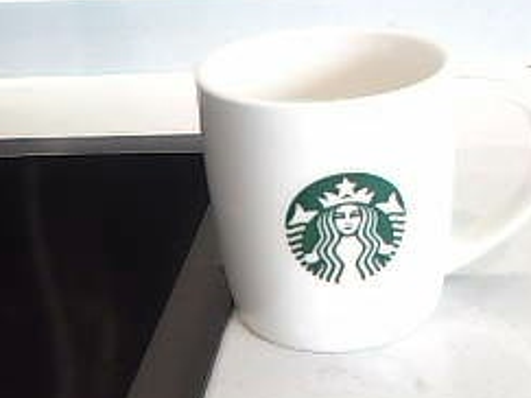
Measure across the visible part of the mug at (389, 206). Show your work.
Real span: about 10.8 cm
Opposite edges: (361, 32), (410, 329)
Span in pixels = sqrt((410 - 361)^2 + (329 - 32)^2) = 301 px
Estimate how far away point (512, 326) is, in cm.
33.9
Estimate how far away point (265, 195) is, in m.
0.309
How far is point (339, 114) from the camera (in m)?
0.289
